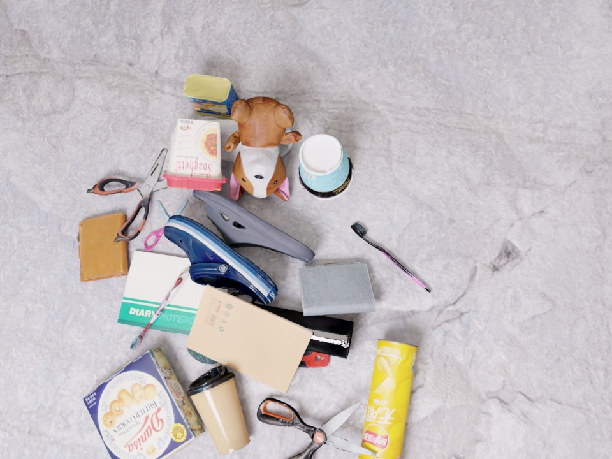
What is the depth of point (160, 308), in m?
1.122
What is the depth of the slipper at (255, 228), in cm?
110.4
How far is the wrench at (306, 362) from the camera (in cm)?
109.8
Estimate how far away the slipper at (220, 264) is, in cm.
108.6
